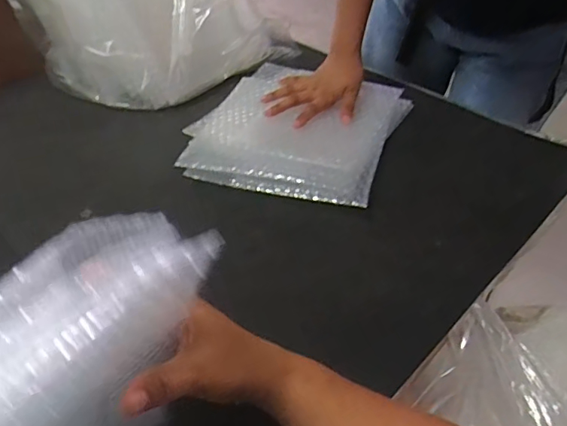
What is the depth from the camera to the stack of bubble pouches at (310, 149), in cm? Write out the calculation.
Edges: (182, 130), (376, 167)
Actual size across the line of sight ≈ 27.8 cm
Size in the image = √((376 - 182)² + (167 - 130)²) = 197 px
Focal length ≈ 520 px
Depth = focal length × actual size / size in the image = 520 × 27.8 / 197 = 73.4 cm
